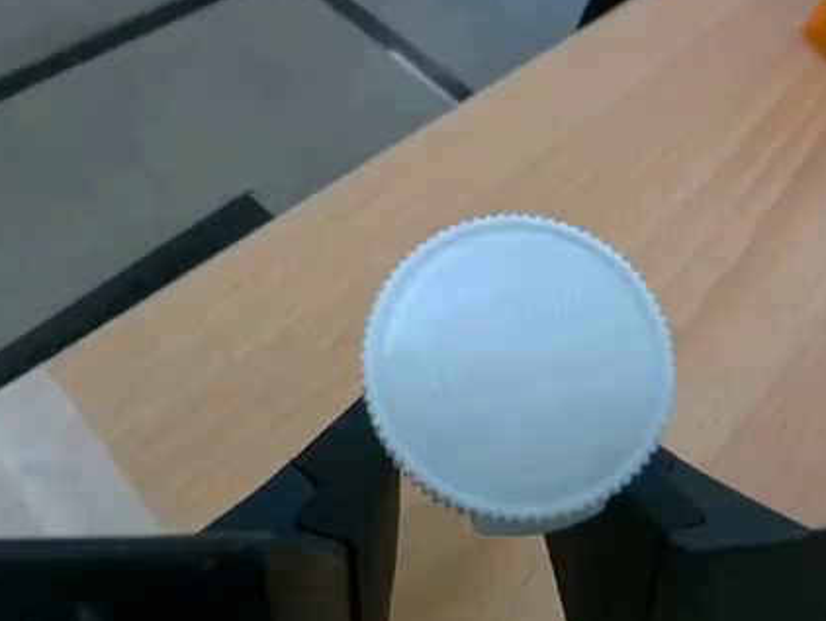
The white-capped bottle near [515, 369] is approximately 3.2 centimetres in width.
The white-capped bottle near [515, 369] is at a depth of 6.4 centimetres.
